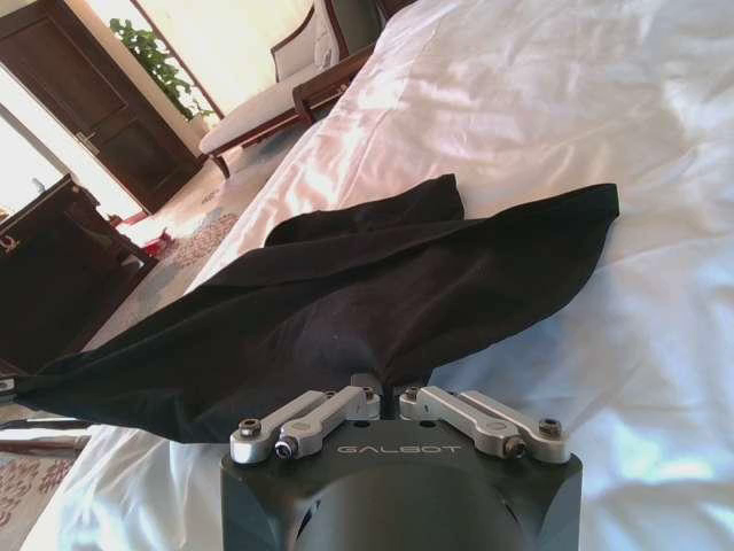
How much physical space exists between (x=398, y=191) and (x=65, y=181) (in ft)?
10.00

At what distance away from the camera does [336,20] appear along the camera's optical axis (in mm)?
2829

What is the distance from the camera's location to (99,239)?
3334 millimetres

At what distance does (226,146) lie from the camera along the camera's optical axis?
12.796 ft

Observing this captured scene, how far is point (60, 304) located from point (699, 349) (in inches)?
138.88

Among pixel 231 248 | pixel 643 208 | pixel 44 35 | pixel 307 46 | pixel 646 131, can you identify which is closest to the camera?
pixel 643 208

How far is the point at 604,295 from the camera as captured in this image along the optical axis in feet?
1.02

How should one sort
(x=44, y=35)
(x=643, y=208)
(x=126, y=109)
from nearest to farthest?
(x=643, y=208), (x=44, y=35), (x=126, y=109)

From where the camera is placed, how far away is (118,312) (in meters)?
3.00

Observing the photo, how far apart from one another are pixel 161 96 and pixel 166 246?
7.822 ft

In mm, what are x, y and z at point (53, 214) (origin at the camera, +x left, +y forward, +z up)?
(1951, 2815, 407)

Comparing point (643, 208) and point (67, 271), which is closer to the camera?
point (643, 208)

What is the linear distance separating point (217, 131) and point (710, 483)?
415.1 cm

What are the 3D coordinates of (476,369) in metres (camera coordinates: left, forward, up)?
(-0.083, 0.325, -0.066)

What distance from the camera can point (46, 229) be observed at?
2827 millimetres

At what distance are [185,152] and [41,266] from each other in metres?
2.58

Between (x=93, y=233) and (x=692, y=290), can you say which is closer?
(x=692, y=290)

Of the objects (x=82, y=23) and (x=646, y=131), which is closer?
(x=646, y=131)

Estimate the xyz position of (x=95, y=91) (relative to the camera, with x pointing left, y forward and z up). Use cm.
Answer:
(262.7, 439.4, 184.8)

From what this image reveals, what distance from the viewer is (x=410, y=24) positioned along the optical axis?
133.5cm

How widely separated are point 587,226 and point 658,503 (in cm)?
18.9

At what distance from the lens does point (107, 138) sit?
14.495ft

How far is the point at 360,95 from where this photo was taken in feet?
3.57
